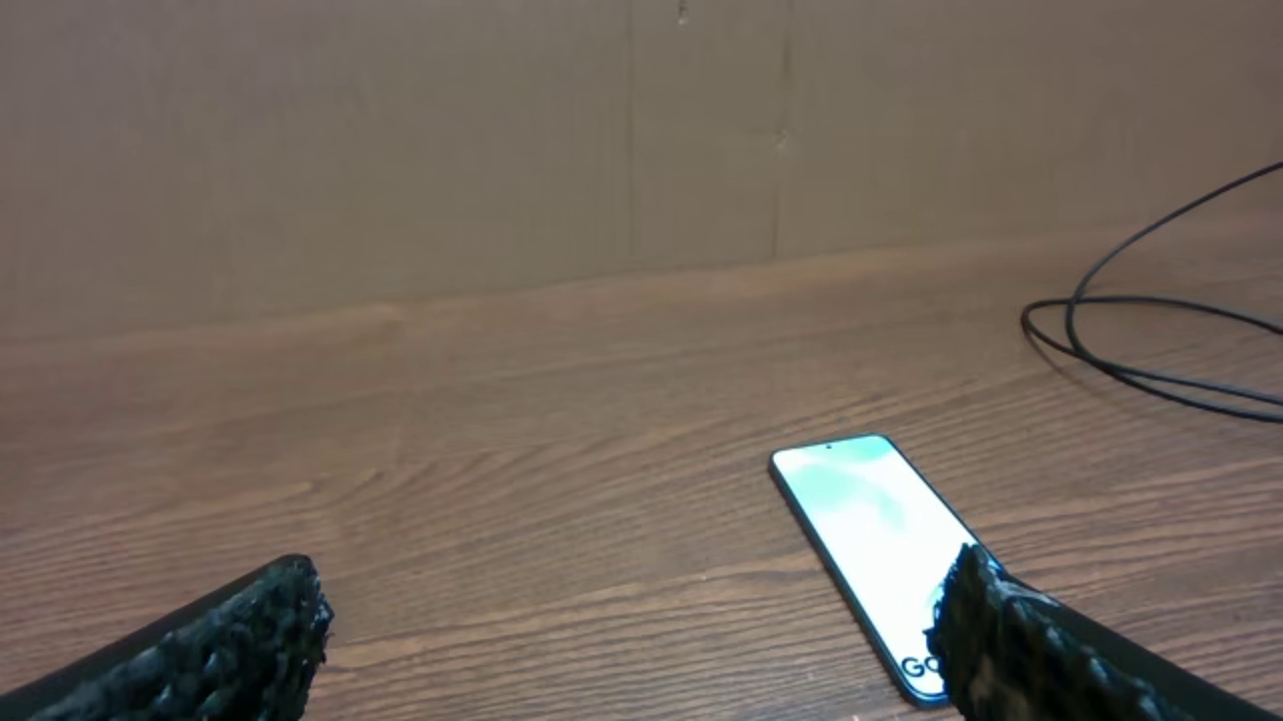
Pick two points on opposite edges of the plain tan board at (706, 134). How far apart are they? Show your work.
True size: about 13.6 cm
Endpoints: (632, 134), (776, 134)
Apparent size = 776 - 632 = 144 px
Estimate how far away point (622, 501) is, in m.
0.354
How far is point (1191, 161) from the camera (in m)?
0.721
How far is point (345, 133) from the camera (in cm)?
51.9
